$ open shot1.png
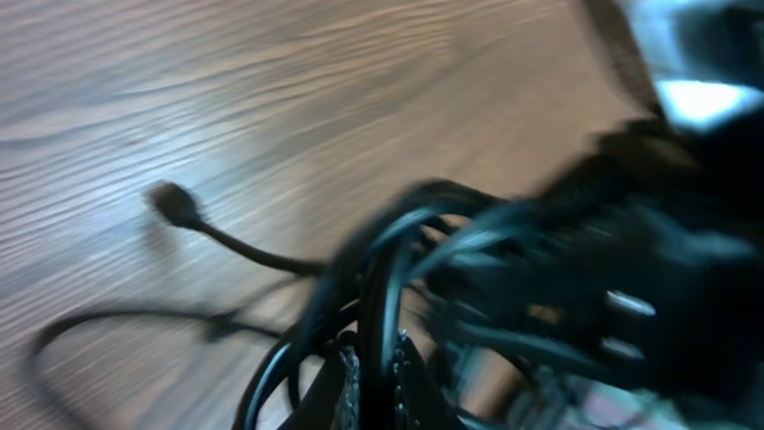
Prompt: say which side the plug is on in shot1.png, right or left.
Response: left

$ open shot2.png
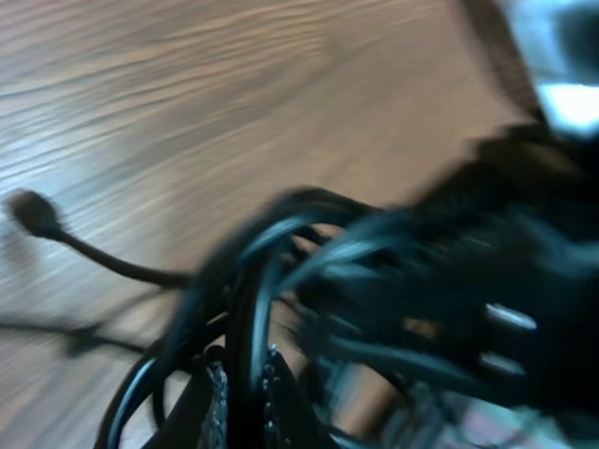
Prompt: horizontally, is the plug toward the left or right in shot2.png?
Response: left

